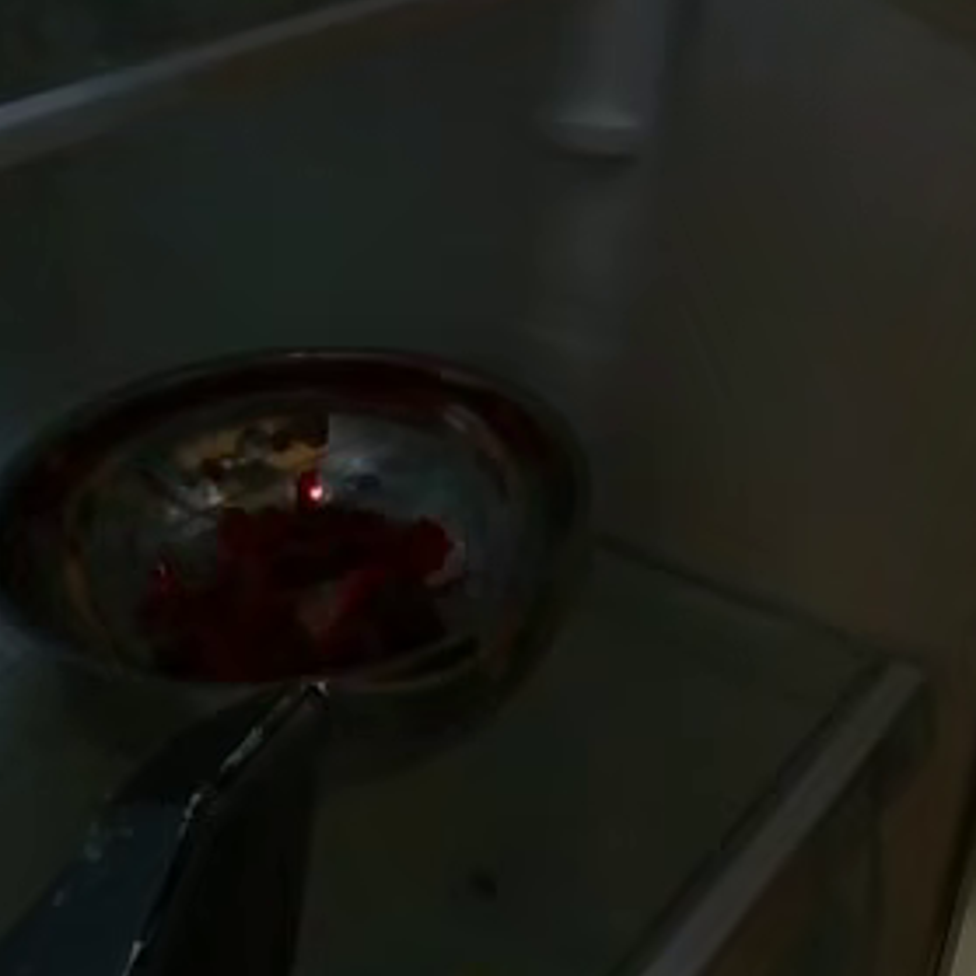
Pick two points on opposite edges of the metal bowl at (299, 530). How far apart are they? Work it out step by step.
Actual span: about 16.6 cm
Edge pixels: (18, 455), (562, 601)
Span in pixels = sqrt((562 - 18)^2 + (601 - 455)^2) = 563 px
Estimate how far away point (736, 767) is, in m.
0.448
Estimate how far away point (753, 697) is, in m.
0.475
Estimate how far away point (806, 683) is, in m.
0.480
